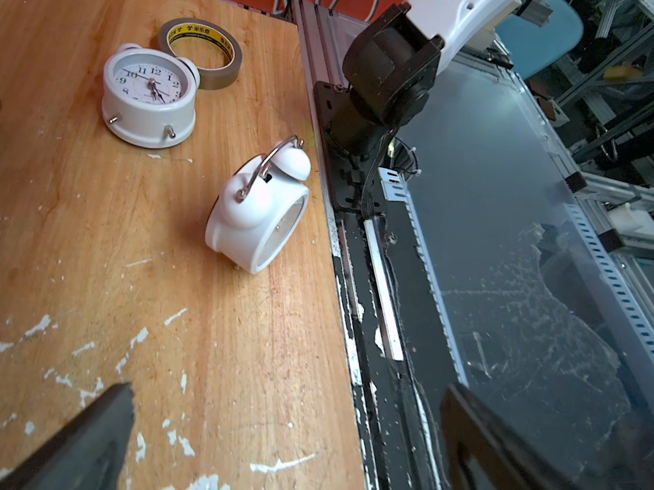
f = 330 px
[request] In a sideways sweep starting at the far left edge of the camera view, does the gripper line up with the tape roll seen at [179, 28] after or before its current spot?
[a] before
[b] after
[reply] a
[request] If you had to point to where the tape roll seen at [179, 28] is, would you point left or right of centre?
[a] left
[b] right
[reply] a
